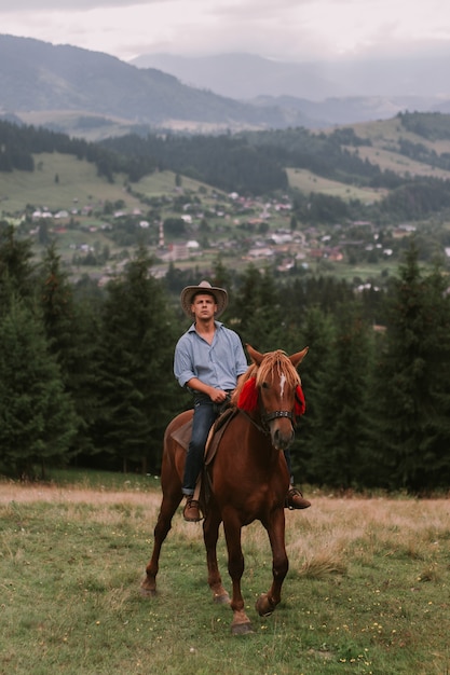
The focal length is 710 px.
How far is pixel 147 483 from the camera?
33.8 metres

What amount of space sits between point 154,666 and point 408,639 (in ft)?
8.79

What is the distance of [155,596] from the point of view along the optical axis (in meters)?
9.05

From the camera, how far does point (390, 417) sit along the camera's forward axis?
108 feet

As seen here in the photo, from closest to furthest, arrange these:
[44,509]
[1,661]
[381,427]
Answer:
1. [1,661]
2. [44,509]
3. [381,427]

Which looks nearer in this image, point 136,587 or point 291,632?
point 291,632

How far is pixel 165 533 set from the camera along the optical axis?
9.45m

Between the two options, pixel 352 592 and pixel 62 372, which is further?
pixel 62 372

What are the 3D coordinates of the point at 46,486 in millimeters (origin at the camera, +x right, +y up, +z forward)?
(-5818, -4883, 23047)

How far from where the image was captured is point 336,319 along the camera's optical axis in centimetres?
6106

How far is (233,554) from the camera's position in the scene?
7.93m

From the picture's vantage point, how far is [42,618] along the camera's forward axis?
805cm

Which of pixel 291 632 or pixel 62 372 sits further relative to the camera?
pixel 62 372

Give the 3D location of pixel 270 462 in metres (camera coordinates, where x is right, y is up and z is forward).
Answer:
(0.50, -1.37, 7.77)

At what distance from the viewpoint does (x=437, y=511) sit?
15.0 m

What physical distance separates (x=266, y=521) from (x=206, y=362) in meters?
2.06

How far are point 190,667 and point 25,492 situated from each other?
11.5 m

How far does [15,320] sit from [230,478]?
25792 mm

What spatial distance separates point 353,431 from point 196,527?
25.8 meters

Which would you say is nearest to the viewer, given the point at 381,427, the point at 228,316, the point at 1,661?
the point at 1,661

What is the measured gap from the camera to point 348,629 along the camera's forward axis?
7.75 m

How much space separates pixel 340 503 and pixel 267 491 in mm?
10033

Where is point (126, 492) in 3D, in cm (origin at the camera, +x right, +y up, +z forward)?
(-273, -431, 1962)
